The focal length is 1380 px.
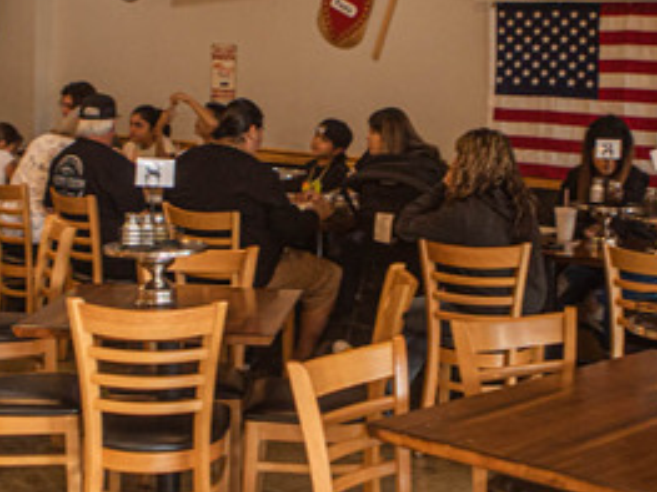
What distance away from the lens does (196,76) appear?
9999mm

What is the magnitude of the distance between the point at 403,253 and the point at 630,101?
1621 mm

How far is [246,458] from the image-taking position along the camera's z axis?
4609 millimetres

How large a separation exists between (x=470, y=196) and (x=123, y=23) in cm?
524

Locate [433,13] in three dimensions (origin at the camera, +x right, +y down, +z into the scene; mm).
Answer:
(657, -1453, 8529)

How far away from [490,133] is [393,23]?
9.88ft

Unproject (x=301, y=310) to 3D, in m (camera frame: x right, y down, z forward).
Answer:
(-0.12, 0.27, 5.90)

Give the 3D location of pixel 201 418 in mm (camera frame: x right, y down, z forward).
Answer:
(-384, 519, 4213)

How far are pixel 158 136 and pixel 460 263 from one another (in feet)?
14.2

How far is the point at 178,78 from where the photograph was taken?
33.2 ft

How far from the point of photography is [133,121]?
975 centimetres

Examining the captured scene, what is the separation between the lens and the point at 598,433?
3.25 meters

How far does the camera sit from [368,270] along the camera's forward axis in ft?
24.6

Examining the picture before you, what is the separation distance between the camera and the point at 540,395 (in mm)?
3623

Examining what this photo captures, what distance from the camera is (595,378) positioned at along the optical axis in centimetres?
385

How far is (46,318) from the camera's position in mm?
4517

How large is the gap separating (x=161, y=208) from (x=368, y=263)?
1365 mm
